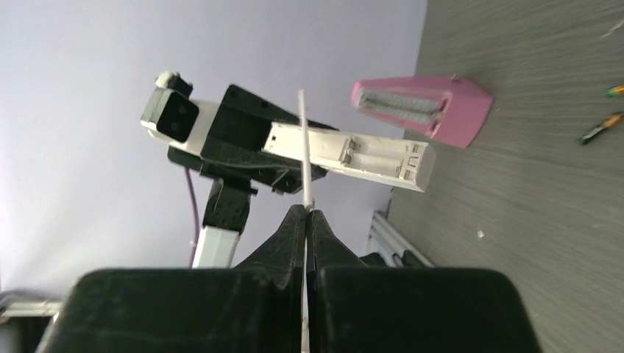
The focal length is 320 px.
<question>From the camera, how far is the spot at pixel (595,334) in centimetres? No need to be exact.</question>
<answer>Estimated at 31cm.</answer>
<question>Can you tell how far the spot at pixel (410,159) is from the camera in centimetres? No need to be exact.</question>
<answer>It's roughly 20cm from the lens.</answer>
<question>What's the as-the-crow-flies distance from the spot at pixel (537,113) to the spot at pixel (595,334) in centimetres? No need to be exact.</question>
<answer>About 25cm, straight-line.</answer>
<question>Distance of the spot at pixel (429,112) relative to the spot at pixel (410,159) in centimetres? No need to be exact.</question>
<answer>My estimate is 34cm.</answer>
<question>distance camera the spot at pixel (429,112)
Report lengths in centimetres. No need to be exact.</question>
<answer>The spot at pixel (429,112) sits about 50cm away.</answer>
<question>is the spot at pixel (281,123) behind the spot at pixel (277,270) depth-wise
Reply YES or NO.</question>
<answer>YES</answer>
